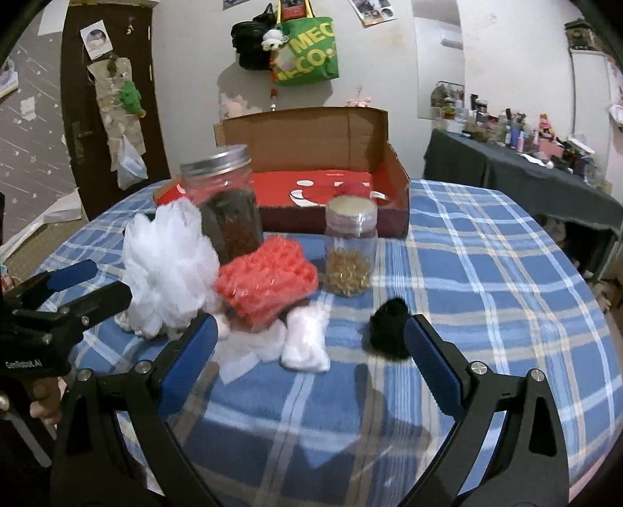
Q: need distance the surface at (427, 255) to the surface at (138, 285)
(in inches)
A: Roughly 10.7 inches.
Q: For this image, determine the depth of the surface at (138, 285). (in inches)
A: Approximately 5.3 inches.
Q: Which of the surface at (291, 163) and the surface at (189, 344) is at the greater distance from the camera?
A: The surface at (291, 163) is deeper.
Q: Measure the straight-line distance from the surface at (373, 343) to the surface at (235, 444). (in inches)
A: Best guess: 4.6 inches.
Q: Say the depth of the surface at (427, 255). (in inches)
A: It's roughly 9.6 inches from the lens.
Q: what is distance of the surface at (373, 343) to the camera
(in inches)
A: I'd say 6.2 inches.
Q: the surface at (337, 265) further from lens than the surface at (235, 444)
Answer yes or no.
A: Yes
Q: Give the 3D distance separating the surface at (291, 163) and the surface at (189, 344). (in inches)
A: Around 18.8 inches.
